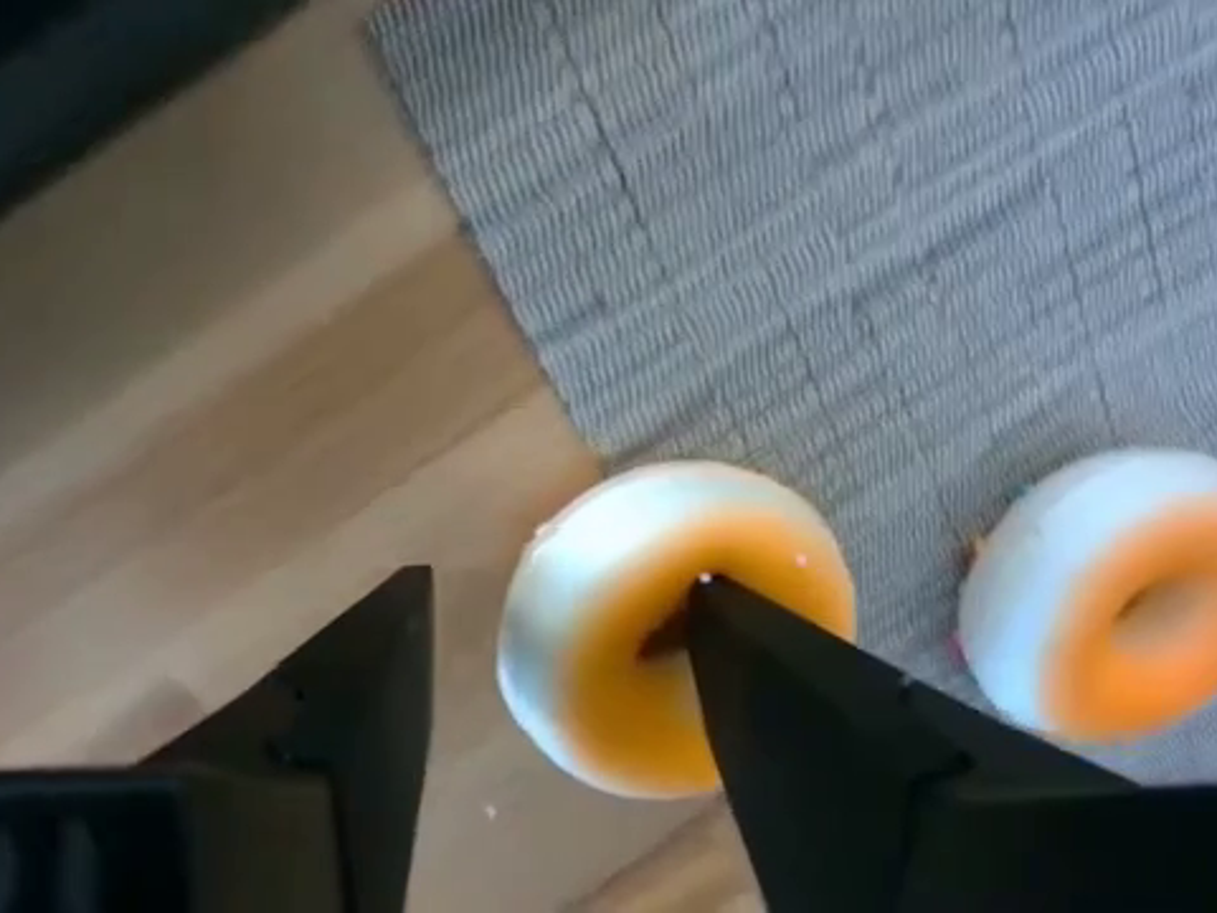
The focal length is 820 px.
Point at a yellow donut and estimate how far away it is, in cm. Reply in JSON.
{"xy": [1126, 584], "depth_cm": 12.5}
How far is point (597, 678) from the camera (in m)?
0.111
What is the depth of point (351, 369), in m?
0.115
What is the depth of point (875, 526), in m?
0.137
